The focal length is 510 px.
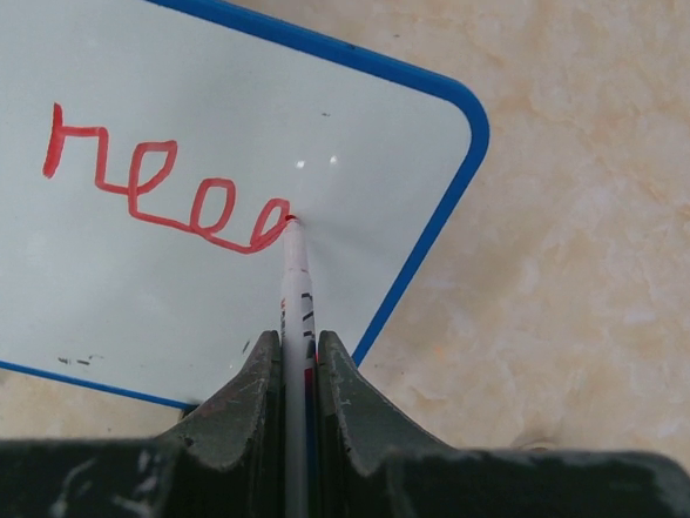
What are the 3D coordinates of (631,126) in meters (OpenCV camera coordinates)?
(0.198, -0.091, 0.360)

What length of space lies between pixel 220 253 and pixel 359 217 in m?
0.061

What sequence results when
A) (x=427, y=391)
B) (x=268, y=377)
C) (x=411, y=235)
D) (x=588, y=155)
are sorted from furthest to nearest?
(x=588, y=155)
(x=427, y=391)
(x=411, y=235)
(x=268, y=377)

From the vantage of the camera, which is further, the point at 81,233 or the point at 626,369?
the point at 626,369

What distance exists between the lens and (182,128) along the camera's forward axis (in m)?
0.167

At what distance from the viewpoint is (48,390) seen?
290 mm

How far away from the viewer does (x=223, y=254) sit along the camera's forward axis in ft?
0.673

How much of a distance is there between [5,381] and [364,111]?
270 millimetres

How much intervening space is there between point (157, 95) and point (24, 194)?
0.253 feet

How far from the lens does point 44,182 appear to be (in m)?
0.186

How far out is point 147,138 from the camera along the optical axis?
17.0 cm

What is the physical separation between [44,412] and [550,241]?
0.339 m

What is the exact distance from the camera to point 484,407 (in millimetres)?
339

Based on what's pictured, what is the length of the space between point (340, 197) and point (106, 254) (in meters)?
0.107

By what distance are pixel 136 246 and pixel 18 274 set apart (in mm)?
64

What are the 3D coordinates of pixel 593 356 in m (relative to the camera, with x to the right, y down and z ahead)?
(0.170, 0.067, 0.353)

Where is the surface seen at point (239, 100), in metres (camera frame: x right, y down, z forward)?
(-0.033, -0.050, 0.159)

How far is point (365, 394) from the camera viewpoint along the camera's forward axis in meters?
0.092

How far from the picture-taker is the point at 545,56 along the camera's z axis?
0.349 meters

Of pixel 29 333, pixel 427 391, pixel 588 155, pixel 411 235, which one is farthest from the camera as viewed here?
pixel 588 155

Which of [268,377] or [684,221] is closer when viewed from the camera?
[268,377]

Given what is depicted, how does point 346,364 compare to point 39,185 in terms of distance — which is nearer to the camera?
point 346,364

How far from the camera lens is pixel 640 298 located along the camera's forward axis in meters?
0.361
